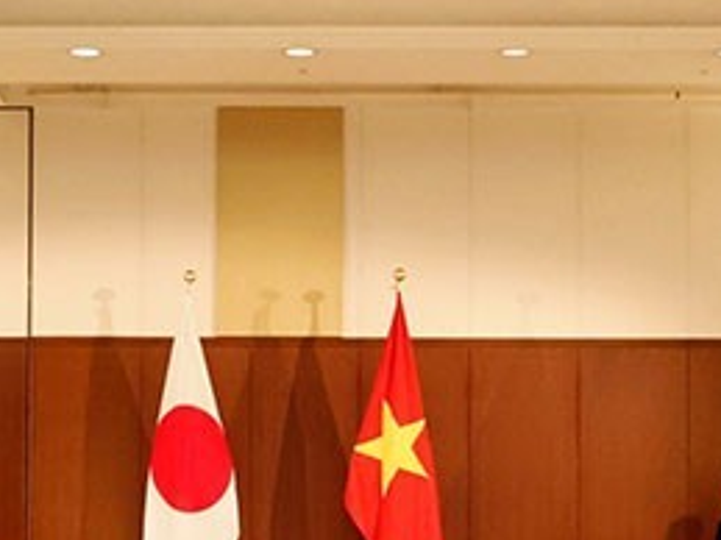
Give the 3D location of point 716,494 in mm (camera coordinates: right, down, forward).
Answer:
(2256, 1423, 13815)

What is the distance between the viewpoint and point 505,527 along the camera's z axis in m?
13.8

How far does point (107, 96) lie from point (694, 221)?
384 cm

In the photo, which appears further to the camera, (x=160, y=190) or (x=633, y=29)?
(x=160, y=190)

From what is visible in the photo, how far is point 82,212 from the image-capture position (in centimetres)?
1388

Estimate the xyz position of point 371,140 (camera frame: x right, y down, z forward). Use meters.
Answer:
(0.07, -0.83, 13.99)

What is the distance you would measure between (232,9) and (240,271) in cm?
256

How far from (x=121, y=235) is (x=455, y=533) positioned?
286 centimetres

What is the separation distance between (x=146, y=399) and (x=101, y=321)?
0.58 m

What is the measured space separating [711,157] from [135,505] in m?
4.31

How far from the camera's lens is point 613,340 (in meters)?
13.9

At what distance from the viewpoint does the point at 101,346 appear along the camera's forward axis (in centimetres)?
1379

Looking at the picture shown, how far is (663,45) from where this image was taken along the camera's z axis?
39.1 ft

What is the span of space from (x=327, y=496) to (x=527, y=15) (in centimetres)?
357

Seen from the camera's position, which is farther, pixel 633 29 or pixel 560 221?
pixel 560 221

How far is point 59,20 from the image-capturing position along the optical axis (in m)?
11.7

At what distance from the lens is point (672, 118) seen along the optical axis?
1410 cm

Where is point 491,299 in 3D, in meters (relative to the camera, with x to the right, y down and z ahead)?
(0.83, 0.19, 13.94)

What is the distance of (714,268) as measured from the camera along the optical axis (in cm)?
1401

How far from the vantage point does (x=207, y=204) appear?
13898 mm

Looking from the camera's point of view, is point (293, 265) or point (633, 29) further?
point (293, 265)
